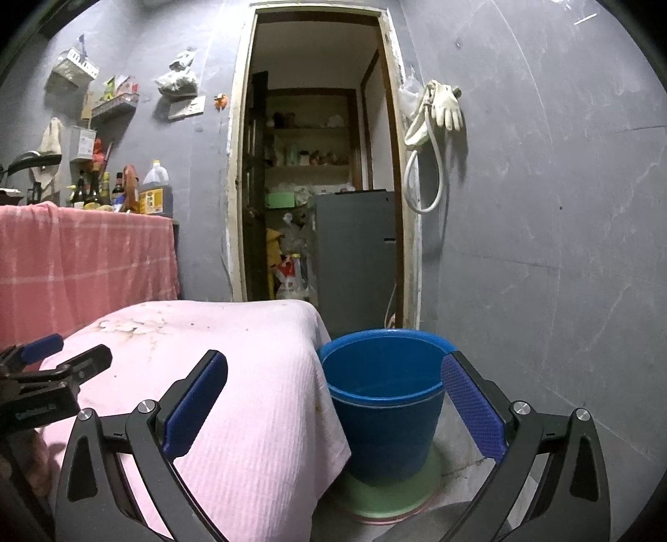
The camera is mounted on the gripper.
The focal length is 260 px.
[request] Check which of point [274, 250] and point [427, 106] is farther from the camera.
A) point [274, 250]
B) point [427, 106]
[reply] A
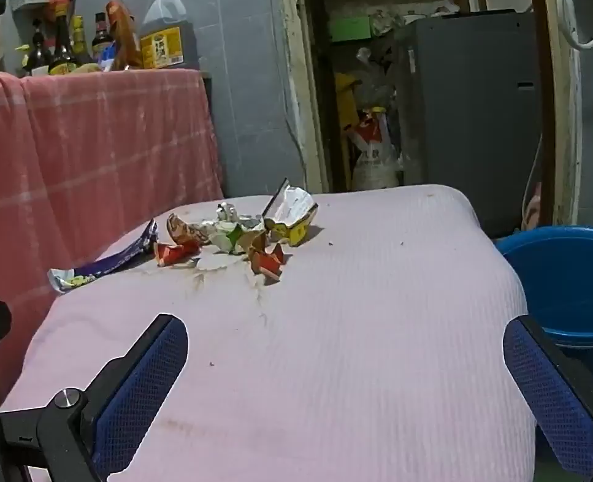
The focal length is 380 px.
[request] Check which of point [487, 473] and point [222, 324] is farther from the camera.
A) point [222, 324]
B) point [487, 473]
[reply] A
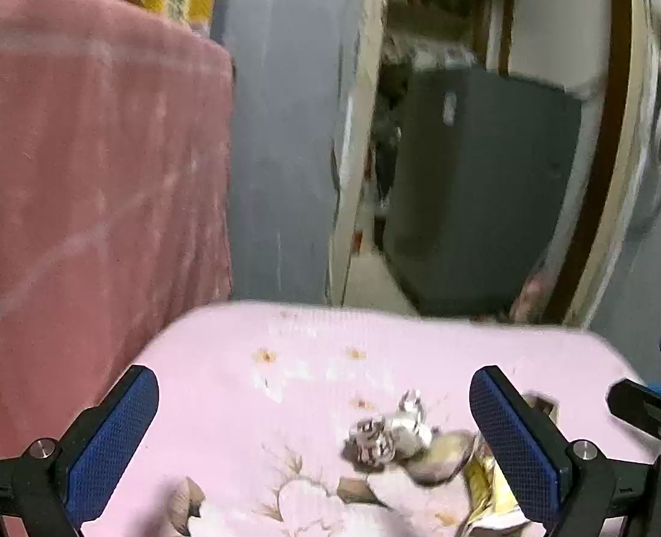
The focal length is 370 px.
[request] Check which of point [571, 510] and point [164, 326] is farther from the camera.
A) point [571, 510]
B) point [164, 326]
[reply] B
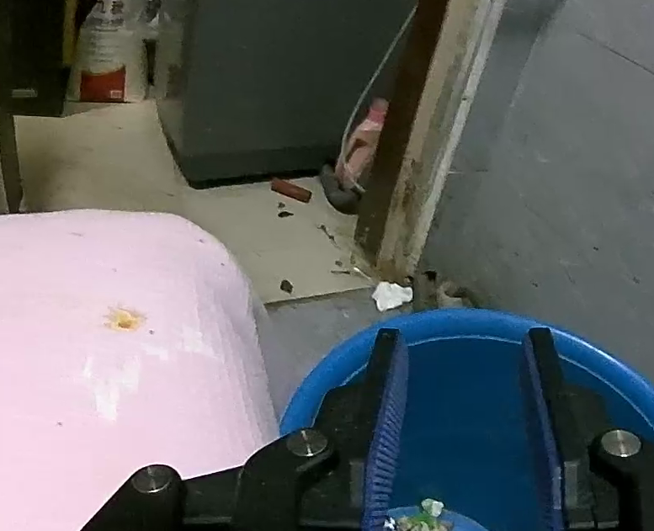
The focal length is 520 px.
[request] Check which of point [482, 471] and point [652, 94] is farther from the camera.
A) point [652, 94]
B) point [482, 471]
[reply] A
